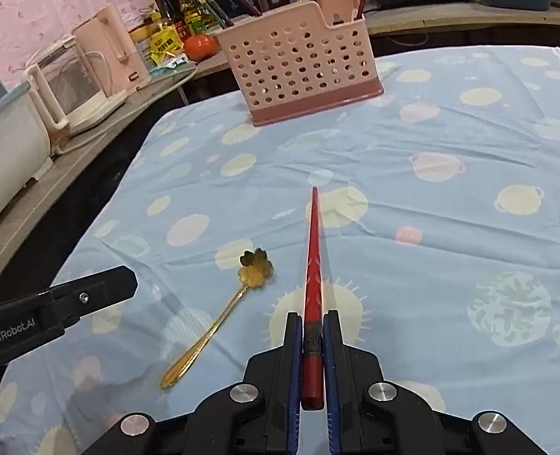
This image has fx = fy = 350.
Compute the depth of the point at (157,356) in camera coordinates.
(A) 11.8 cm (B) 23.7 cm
B
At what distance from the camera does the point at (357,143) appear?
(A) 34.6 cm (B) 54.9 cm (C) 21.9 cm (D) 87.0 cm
A
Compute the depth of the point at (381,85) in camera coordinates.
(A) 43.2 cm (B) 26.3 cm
A
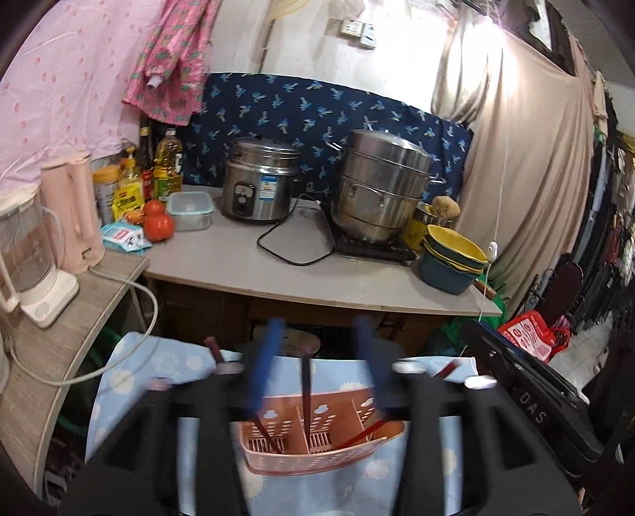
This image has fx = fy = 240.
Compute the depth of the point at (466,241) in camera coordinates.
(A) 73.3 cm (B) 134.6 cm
A
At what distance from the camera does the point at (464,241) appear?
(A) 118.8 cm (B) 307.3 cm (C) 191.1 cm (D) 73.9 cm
D
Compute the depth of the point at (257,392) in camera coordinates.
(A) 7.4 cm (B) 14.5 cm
A
